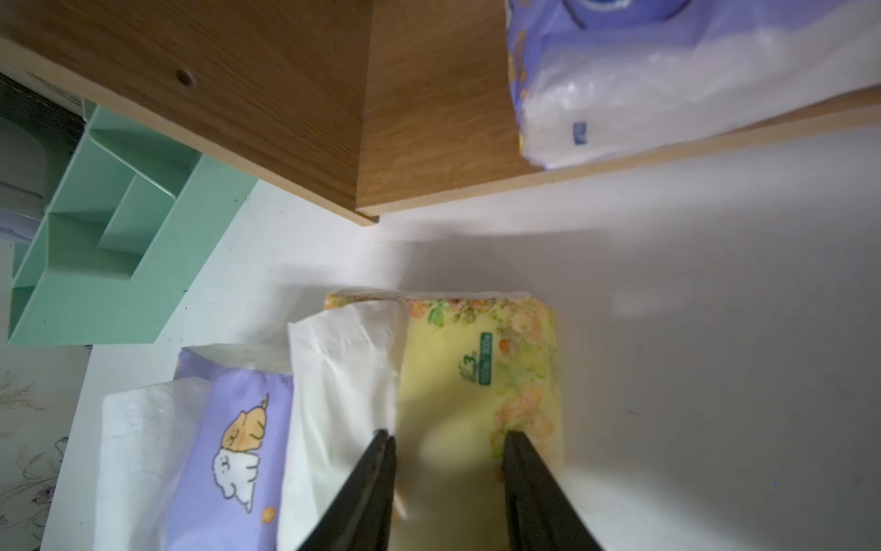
### Determine the axial distance between the fingertips and the lilac pack at (227, 494). I need it in inches.
Approximately 0.4 inches.

### Before grasping the floral yellow pack at (478, 389), should you move the gripper right? (Y/N)
Y.

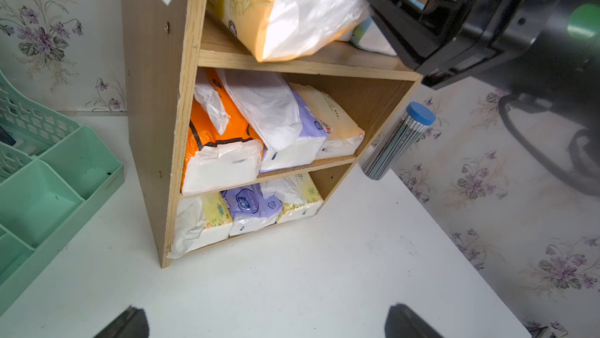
### Determine the axial distance between the fingertips and the tissue box at (254, 210). I need it in inches.
Approximately 11.6 inches.

### Before grasping the tissue box at (254, 210), should you move the gripper right? (Y/N)
N.

